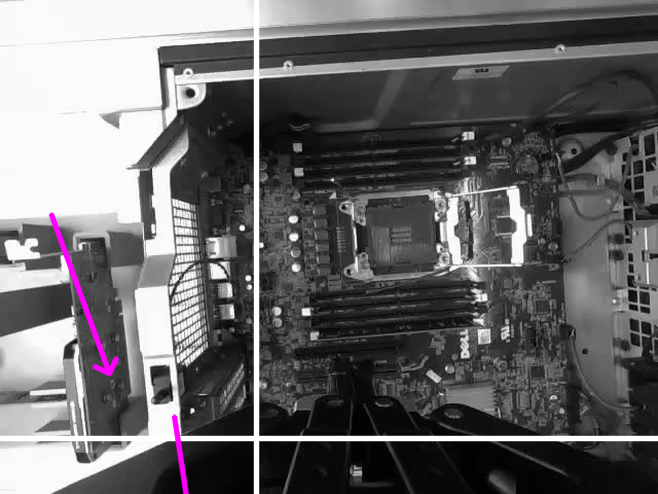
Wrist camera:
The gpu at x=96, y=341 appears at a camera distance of 0.31 m.
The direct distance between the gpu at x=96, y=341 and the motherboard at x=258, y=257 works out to 0.14 m.
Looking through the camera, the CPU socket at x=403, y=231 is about 0.35 m away.
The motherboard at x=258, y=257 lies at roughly 0.35 m from the camera.
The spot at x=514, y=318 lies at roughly 0.36 m from the camera.
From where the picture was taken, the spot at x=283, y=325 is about 0.35 m away.
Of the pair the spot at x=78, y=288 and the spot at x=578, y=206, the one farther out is the spot at x=578, y=206.
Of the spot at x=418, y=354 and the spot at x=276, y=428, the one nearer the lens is the spot at x=276, y=428.
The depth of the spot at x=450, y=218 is 0.35 m.
